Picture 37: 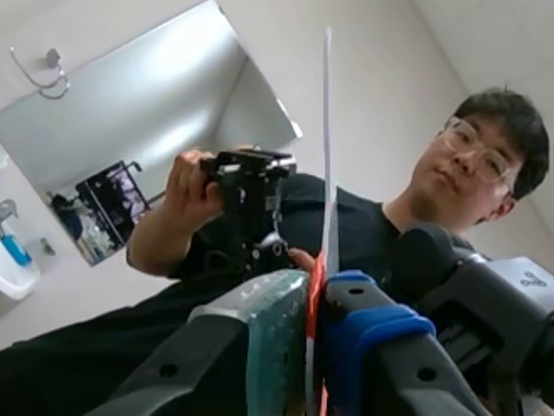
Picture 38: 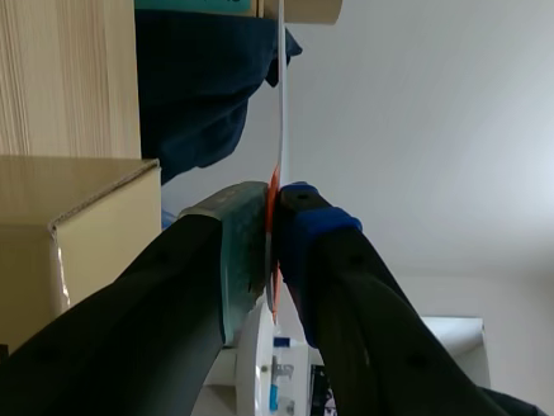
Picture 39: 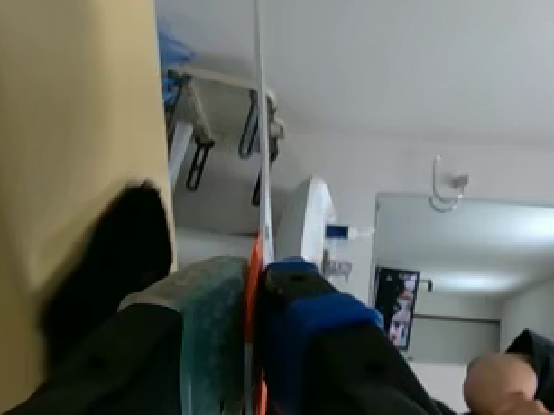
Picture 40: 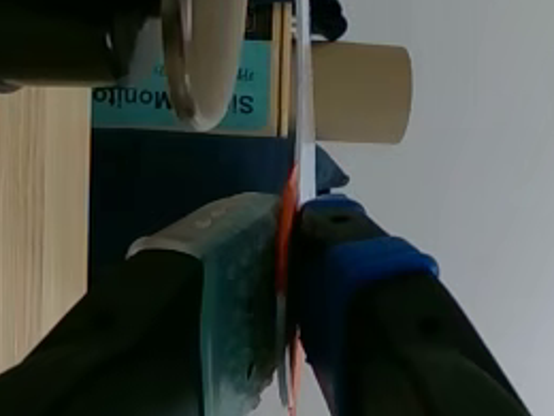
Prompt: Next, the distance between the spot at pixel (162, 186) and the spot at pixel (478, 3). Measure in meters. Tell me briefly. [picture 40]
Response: Roughly 0.64 m.

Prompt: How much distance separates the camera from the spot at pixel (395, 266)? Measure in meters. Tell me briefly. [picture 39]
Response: 2.93 m or so.

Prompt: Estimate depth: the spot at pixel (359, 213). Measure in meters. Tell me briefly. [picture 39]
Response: Roughly 2.48 m.

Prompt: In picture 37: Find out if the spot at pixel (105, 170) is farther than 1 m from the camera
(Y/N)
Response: Y

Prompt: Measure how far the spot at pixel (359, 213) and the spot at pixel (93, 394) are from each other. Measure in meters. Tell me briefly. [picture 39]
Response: Roughly 2.42 m.

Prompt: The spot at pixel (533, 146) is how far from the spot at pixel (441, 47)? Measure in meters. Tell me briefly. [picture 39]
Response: Roughly 0.70 m.

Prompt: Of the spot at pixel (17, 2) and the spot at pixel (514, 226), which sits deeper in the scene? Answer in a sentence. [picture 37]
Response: It would be the spot at pixel (514, 226).

